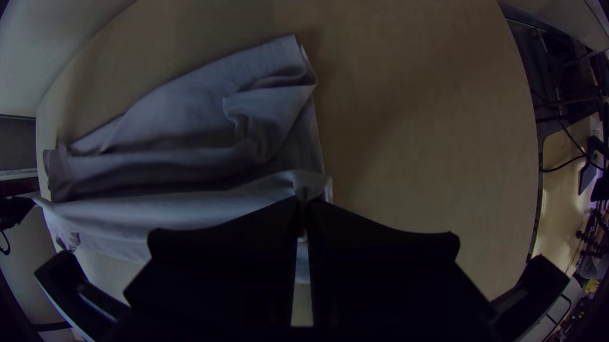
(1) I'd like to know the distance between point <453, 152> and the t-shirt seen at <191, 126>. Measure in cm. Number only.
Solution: 24.3
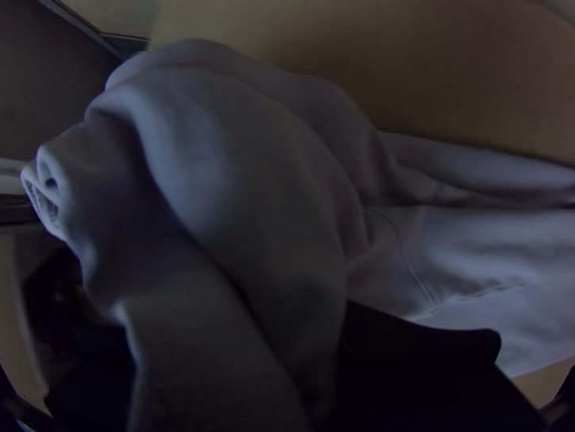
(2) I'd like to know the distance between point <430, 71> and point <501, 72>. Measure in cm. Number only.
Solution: 7.3
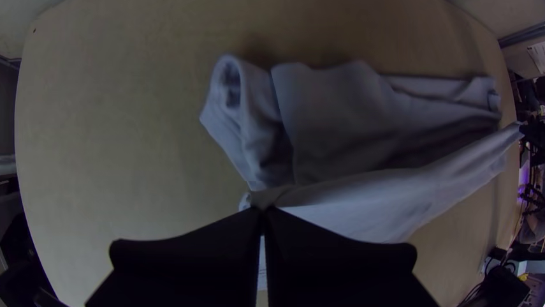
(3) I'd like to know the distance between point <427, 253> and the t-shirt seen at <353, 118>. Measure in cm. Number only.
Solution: 26.0
